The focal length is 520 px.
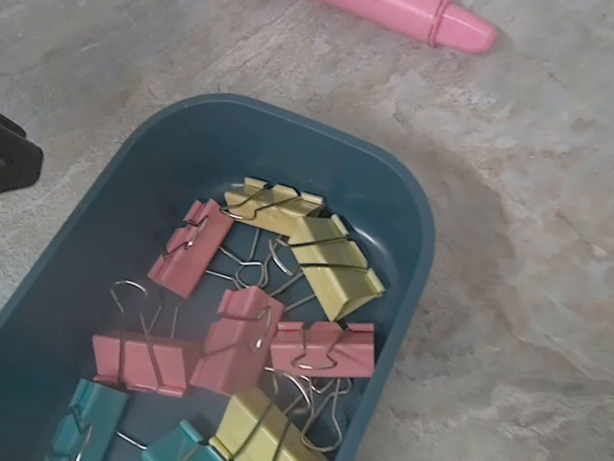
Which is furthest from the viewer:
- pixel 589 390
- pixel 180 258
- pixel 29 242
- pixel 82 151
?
pixel 82 151

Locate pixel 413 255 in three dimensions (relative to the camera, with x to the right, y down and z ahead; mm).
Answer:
(49, 11, 229)

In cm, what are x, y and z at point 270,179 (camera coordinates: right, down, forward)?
(-2.1, -2.8, 30.5)

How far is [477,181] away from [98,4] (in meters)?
0.319

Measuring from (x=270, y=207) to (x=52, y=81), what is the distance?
21.2cm

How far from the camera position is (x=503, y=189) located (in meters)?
0.298

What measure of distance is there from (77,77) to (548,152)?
328 mm

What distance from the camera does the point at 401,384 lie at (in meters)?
0.262

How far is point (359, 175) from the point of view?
0.852 ft

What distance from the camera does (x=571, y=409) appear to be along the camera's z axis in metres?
0.244

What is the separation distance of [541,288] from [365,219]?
0.334 ft

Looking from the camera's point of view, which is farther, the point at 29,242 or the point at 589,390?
the point at 29,242

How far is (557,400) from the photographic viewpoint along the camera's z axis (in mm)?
247

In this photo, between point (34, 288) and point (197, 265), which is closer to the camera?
point (34, 288)

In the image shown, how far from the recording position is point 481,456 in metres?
0.243

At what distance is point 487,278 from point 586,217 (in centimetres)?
6.8

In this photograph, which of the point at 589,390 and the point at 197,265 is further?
the point at 197,265

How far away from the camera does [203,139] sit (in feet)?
0.952

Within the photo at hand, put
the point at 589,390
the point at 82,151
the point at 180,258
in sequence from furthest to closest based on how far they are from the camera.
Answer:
the point at 82,151, the point at 180,258, the point at 589,390

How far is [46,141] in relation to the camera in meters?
0.367

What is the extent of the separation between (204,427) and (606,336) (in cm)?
21.0

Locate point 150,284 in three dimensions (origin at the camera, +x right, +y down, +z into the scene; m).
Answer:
(-0.088, 0.029, 0.303)

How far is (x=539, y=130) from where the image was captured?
12.20 inches
